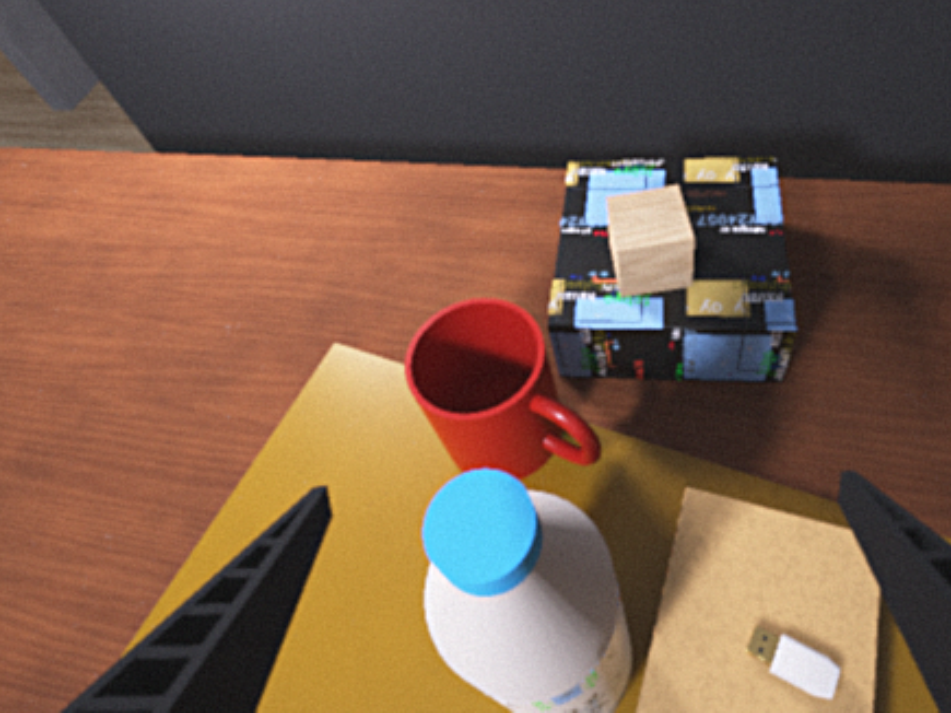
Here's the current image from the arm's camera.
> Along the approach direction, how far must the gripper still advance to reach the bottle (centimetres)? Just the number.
3.1
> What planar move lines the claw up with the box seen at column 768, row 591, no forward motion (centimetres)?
9.2 right, 15.1 down
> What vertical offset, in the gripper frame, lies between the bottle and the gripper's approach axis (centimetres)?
6.5 down
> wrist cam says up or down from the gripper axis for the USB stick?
down
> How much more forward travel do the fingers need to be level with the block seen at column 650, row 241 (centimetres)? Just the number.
22.8
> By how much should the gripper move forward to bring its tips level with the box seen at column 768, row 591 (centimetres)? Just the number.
13.2
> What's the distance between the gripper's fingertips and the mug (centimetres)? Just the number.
29.1
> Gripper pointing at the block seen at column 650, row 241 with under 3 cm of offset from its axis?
no
